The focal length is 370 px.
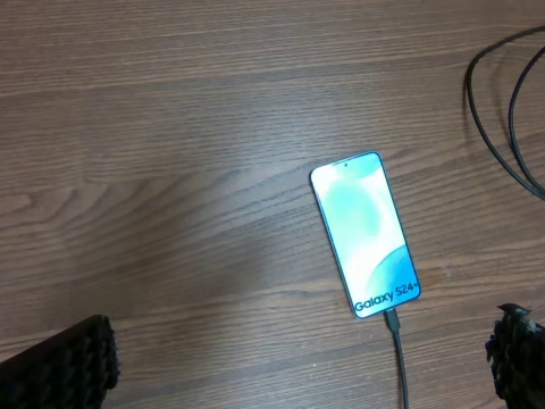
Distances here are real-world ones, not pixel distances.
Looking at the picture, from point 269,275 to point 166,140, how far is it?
16.2cm

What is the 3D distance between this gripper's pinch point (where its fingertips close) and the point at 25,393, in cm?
5.5

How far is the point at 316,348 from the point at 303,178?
17.0 cm

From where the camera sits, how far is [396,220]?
1.214 ft

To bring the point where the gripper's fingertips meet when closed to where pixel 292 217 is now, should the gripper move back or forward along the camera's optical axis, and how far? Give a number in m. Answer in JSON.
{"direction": "forward", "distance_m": 0.271}

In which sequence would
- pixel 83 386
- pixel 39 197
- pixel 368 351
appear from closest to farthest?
1. pixel 83 386
2. pixel 39 197
3. pixel 368 351

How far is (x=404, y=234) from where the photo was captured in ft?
1.220

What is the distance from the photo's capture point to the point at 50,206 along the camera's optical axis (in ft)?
1.116

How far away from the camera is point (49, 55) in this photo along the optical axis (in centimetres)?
34.2

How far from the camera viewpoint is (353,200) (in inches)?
14.39

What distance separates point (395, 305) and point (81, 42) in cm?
39.2

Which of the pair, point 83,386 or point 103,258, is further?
point 103,258

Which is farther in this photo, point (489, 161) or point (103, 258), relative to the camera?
point (489, 161)

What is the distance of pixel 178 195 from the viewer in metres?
0.354

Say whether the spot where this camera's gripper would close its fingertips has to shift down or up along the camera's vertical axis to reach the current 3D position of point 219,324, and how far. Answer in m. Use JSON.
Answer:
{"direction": "down", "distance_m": 0.081}

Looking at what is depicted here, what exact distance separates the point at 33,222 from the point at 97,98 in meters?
0.125

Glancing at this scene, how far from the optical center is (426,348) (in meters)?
0.382

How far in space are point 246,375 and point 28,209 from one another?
0.252 m

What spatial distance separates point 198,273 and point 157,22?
0.241m

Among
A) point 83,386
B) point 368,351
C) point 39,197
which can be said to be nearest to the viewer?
point 83,386

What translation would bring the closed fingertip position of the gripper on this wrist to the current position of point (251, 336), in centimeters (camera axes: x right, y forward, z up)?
(-2.4, 26.5, -9.5)

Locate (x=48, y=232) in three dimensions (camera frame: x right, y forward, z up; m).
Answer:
(-0.200, 0.340, -0.025)

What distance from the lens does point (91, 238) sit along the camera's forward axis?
344 millimetres

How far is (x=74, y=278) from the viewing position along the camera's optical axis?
0.342 metres

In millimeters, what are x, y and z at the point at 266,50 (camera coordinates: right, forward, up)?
(-6, 366, 152)

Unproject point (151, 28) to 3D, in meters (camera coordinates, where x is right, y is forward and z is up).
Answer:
(-0.113, 0.353, 0.165)

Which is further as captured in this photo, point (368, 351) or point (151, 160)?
point (368, 351)
